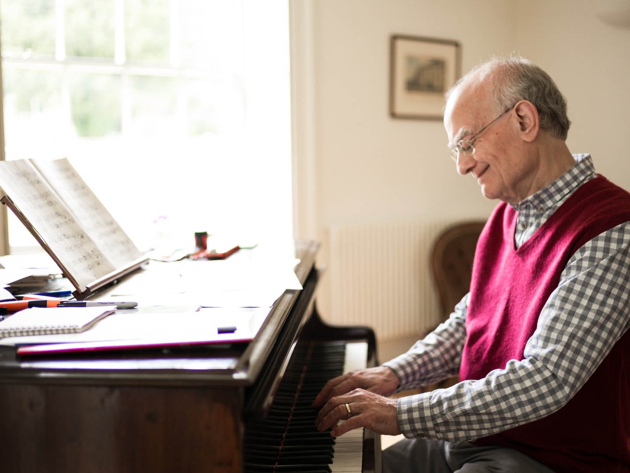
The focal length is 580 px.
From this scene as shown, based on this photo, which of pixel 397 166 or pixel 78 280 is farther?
pixel 397 166

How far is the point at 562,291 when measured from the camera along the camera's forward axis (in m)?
1.13

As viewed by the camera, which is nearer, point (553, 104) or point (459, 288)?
point (553, 104)

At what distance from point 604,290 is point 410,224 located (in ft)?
8.38

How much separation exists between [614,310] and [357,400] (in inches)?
20.2

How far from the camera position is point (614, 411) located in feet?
3.88

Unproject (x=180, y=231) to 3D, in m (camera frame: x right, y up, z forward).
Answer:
(-0.75, 0.03, 3.22)

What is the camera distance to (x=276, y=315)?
3.32ft

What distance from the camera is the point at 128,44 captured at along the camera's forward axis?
3.03 m

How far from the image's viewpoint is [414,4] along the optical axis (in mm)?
3648

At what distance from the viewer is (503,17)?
4082 millimetres

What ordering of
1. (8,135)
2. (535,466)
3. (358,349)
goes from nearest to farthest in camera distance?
(535,466) < (358,349) < (8,135)

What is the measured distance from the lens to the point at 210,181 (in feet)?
10.8

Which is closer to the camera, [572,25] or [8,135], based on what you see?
[8,135]

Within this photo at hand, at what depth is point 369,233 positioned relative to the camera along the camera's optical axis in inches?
137

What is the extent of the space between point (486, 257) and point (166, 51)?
7.43ft

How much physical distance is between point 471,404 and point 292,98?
2.45 metres

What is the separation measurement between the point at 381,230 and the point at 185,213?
1.17 metres

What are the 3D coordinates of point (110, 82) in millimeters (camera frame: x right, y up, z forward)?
(-1069, 808, 3011)

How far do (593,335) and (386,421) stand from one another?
0.42 meters

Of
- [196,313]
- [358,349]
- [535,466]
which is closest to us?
[196,313]

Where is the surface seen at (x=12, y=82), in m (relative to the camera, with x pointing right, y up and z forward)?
(-1.48, 0.75, 2.80)

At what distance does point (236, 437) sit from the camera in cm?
75
